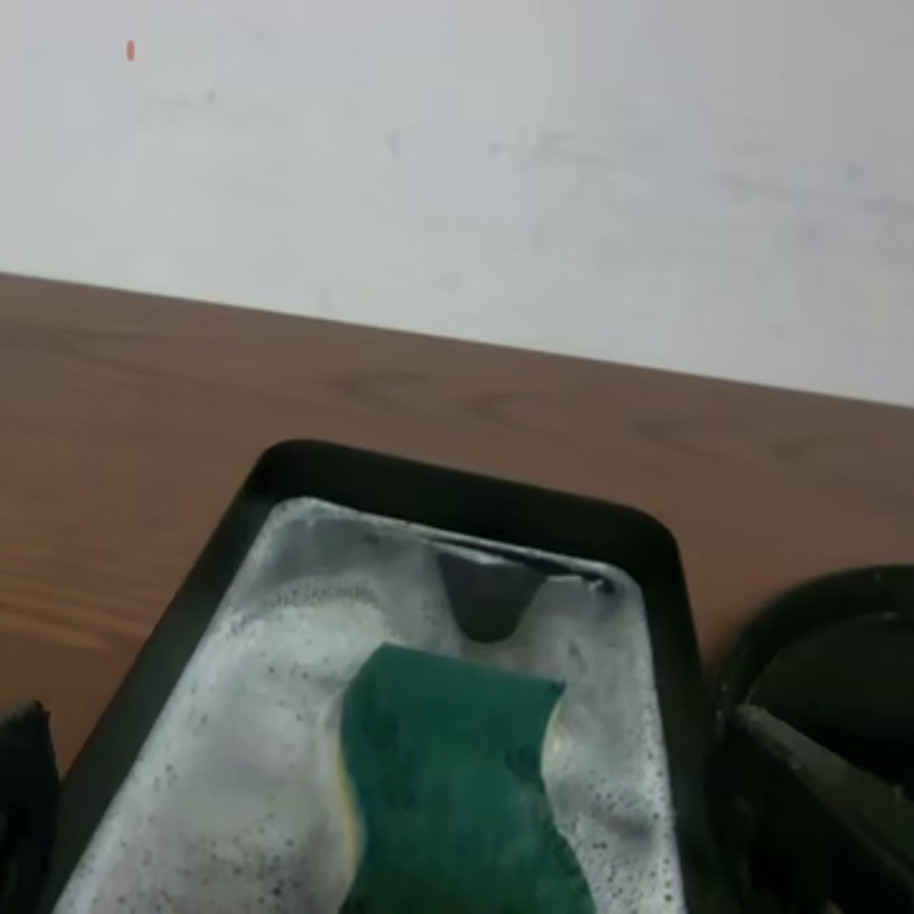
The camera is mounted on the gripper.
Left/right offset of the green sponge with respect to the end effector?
right: 2.0 centimeters
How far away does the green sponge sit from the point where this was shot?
26.4 centimeters
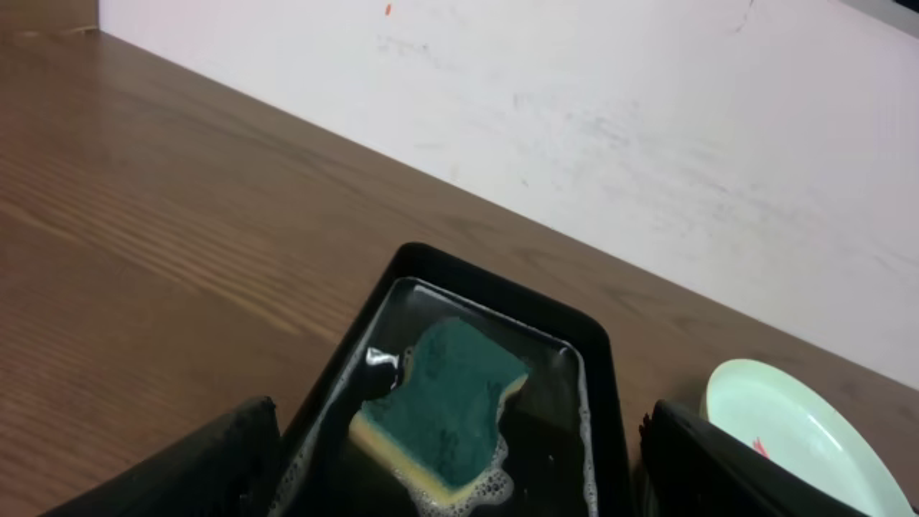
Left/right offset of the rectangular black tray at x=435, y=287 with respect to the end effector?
left: 2.2 centimeters
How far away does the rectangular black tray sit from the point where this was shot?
38.7 centimeters
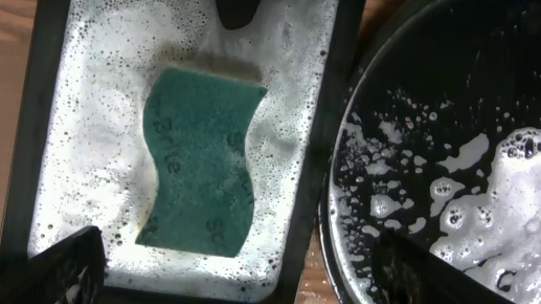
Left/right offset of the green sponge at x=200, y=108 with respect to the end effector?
left: 2.3 centimeters
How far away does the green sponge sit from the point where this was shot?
21.2 centimeters
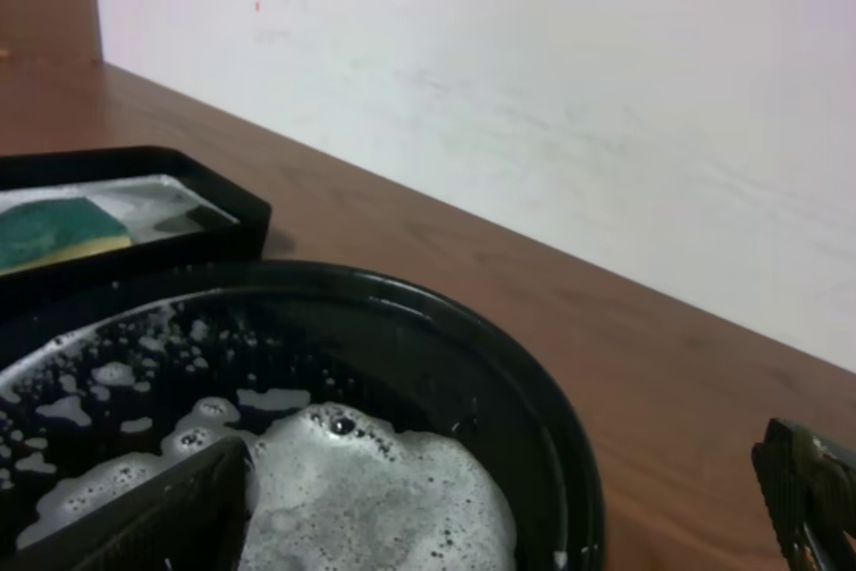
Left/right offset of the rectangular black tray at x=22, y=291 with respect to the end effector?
left: 28.0 centimeters
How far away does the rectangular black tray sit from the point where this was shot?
30.3 centimeters
